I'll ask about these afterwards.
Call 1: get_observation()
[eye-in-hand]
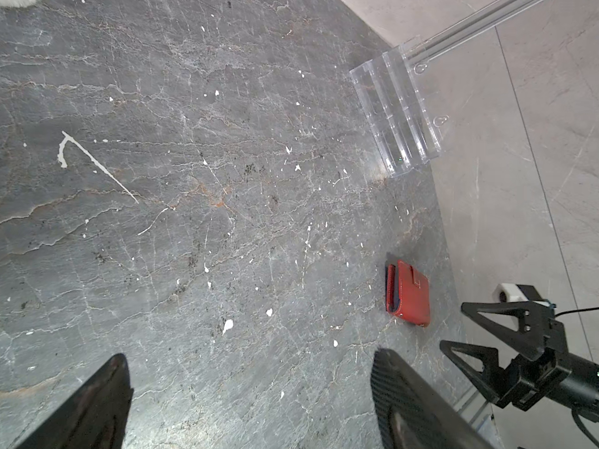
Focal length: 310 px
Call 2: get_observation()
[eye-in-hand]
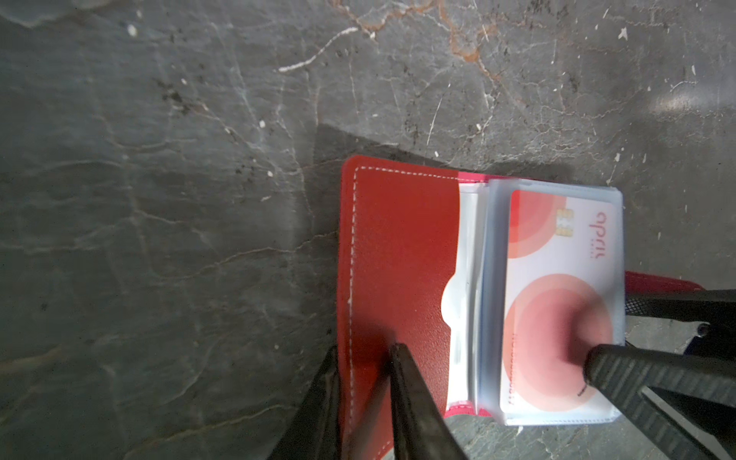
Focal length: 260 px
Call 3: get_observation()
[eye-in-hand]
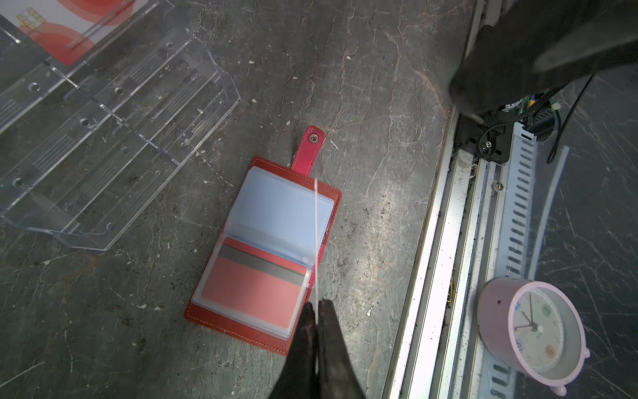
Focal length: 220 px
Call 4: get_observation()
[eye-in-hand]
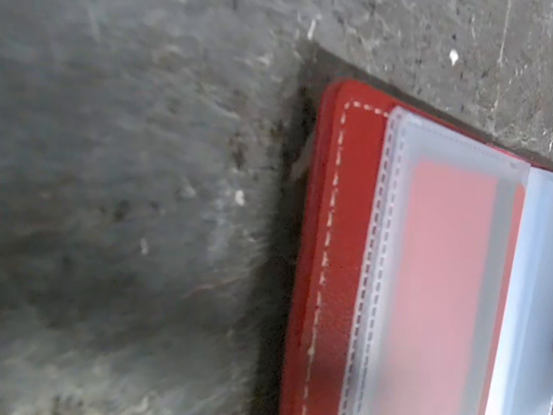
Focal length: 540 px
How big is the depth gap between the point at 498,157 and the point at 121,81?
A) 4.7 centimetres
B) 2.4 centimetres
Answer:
A) 4.7 centimetres
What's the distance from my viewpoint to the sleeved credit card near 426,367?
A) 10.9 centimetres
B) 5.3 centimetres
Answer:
A) 10.9 centimetres
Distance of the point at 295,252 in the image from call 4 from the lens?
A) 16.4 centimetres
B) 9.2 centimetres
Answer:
B) 9.2 centimetres
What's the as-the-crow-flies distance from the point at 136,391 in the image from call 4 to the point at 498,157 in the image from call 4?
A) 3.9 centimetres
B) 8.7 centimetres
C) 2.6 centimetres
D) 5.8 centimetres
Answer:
B) 8.7 centimetres
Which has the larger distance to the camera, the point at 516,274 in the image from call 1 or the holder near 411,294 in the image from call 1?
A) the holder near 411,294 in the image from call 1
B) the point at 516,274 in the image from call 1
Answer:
B) the point at 516,274 in the image from call 1
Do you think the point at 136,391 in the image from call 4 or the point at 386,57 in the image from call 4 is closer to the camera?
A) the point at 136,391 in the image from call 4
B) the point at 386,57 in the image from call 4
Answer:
A) the point at 136,391 in the image from call 4
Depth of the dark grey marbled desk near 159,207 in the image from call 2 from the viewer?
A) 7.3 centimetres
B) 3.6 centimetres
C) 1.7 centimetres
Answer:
A) 7.3 centimetres
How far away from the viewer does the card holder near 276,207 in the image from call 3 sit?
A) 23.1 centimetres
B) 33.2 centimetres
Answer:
A) 23.1 centimetres
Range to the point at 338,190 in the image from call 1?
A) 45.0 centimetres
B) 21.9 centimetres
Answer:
A) 45.0 centimetres
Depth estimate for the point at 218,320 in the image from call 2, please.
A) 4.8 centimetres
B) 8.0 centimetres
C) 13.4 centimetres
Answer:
B) 8.0 centimetres
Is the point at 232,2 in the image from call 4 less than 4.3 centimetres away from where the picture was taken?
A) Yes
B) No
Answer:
B) No
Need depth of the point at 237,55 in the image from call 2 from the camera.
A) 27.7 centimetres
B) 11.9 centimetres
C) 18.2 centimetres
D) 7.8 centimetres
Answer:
D) 7.8 centimetres
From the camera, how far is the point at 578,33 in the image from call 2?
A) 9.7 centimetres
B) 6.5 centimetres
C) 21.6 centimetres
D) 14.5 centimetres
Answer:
D) 14.5 centimetres
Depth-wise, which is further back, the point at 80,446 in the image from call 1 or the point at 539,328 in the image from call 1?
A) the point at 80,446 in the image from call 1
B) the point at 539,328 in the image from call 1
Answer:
B) the point at 539,328 in the image from call 1
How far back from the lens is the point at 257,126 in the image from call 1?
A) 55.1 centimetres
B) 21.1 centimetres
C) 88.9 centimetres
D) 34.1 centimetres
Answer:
D) 34.1 centimetres
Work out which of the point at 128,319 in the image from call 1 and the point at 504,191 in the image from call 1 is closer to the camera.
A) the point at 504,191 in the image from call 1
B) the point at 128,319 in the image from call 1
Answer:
B) the point at 128,319 in the image from call 1
